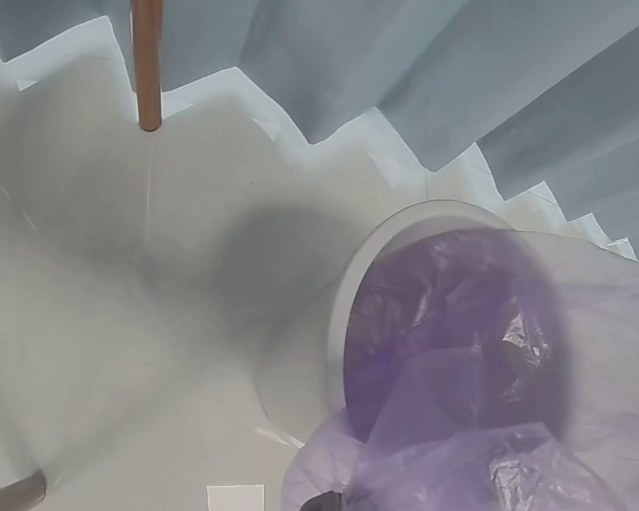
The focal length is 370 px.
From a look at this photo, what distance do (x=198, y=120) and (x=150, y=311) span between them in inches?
9.85

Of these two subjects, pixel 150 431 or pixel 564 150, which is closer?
pixel 150 431

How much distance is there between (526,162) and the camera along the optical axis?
529 millimetres

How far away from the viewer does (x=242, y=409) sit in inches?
14.23

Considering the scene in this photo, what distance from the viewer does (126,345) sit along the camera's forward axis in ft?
1.111

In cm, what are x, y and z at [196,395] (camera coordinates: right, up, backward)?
(-12.8, -14.1, -34.9)

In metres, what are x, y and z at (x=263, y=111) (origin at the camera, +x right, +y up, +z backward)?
(-0.078, 0.200, -0.495)

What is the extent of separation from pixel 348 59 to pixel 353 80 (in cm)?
2.3

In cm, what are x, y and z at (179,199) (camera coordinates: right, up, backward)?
(-16.1, 6.6, -41.2)

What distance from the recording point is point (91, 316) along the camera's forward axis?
33.4cm

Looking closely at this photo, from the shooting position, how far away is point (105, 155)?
394 millimetres

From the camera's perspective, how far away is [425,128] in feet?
1.619

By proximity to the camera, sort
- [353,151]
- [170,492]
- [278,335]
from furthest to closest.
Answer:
[353,151] > [278,335] > [170,492]

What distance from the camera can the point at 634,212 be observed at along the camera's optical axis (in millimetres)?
632

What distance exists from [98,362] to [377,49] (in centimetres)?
40.7

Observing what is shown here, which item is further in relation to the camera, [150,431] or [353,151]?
[353,151]

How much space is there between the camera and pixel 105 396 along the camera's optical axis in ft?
1.027

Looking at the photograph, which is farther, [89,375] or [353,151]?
[353,151]

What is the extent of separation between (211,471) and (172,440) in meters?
0.051

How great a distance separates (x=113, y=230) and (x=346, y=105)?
297mm

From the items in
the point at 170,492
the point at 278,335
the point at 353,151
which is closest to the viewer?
the point at 170,492

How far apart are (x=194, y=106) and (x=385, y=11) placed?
27.1 cm

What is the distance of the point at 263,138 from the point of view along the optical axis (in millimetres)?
482
